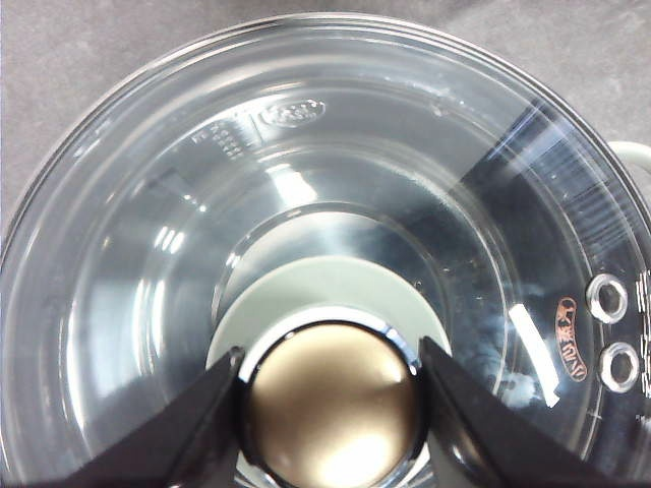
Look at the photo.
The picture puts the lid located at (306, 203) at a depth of 25.2 cm.
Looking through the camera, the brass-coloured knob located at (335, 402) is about 9.3 cm away.
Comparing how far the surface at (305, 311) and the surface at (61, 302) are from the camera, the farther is the surface at (61, 302).
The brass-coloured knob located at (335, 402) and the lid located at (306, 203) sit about 16.8 cm from each other.
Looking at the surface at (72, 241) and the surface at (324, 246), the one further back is the surface at (324, 246).
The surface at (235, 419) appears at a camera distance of 9.6 cm.
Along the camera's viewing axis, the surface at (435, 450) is 9.5 cm out.
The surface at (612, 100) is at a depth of 31.2 cm.
